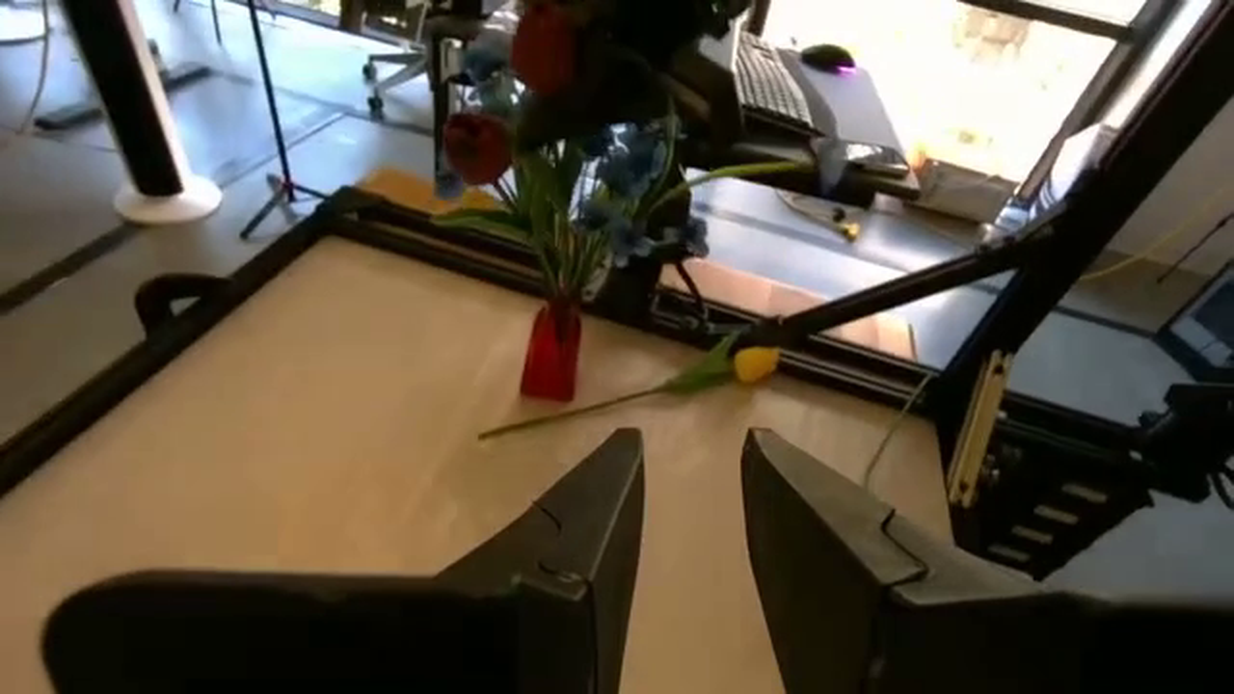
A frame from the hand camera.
I'd like to know the distance between the yellow tulip at x=758, y=361 and the red vase at x=554, y=355. Use a full sentence.
Answer: The red vase lies at a distance from the yellow tulip at x=758, y=361 of about 23.2 centimeters.
Looking at the picture, what's the actual width of the red vase? Use a full sentence.
Answer: A grasp on the red vase requires a jaw opening of about 4.4 centimeters.
which one closer to camera, the red tulip at x=479, y=143 or the yellow tulip at x=758, y=361? Use a full sentence.
Answer: Comparing the red tulip at x=479, y=143 with the yellow tulip at x=758, y=361, the nearer to the camera is the red tulip.
